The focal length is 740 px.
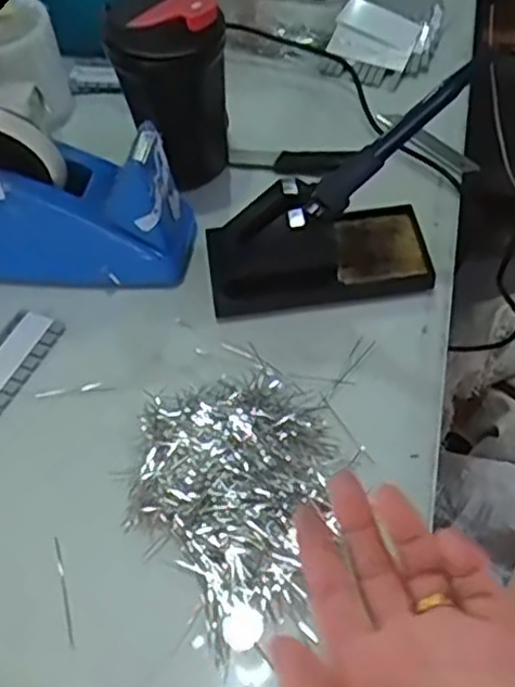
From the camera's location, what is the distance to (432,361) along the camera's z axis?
1.660ft

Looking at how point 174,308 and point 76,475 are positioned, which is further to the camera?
point 174,308

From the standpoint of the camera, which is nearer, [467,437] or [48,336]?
[48,336]

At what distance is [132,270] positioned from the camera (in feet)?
1.816

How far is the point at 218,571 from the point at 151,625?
45mm

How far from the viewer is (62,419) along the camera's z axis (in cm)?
49.5

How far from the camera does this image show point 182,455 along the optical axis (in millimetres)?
466

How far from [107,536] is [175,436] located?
0.071 m

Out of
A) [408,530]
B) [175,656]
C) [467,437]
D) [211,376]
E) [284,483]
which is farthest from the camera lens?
[467,437]

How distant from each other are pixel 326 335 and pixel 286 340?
0.028 m

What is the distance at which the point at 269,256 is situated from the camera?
0.532m

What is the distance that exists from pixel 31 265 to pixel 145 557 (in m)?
0.236

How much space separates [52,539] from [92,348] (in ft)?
0.450

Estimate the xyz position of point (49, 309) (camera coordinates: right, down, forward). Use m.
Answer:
(-0.148, -0.024, 0.551)

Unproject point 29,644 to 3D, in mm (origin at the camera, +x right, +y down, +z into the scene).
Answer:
(-121, 161, 414)

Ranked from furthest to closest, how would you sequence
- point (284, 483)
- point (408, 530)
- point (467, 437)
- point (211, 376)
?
point (467, 437) > point (211, 376) > point (284, 483) > point (408, 530)

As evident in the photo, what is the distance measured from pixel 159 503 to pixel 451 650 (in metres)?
0.226

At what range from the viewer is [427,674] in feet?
0.856

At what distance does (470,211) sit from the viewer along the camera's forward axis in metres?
1.386

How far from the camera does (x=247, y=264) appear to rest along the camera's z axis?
0.535 m

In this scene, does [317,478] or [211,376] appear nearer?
[317,478]

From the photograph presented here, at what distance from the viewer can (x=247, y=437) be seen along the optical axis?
46.9 centimetres

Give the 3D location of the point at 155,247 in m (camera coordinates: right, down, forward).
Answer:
(-0.071, -0.068, 0.536)
